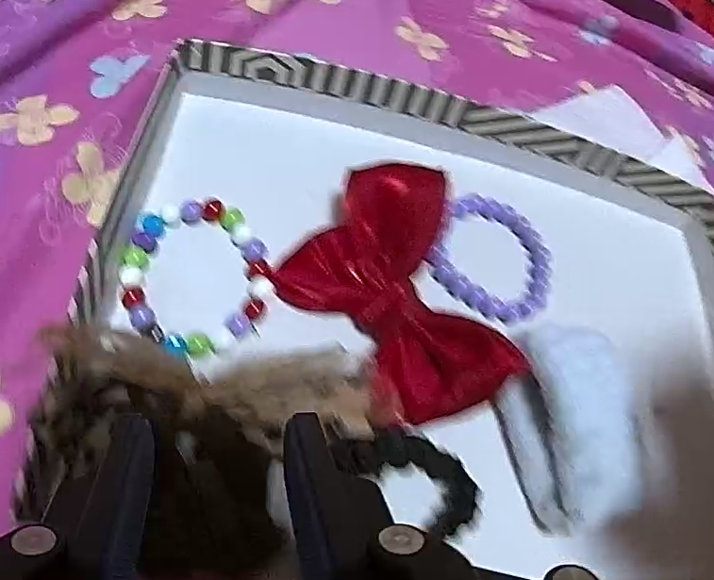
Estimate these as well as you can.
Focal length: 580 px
* **farther from camera (the white fluffy scrunchie vs point 62,34):** Point 62,34
* **point 175,253 depth from viewpoint:** 232 mm
* **black scrunchie position in the image:** 419,479
* **the red bow at 395,290 distance from viewpoint:** 229 mm
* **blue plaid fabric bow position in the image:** No blue plaid fabric bow visible
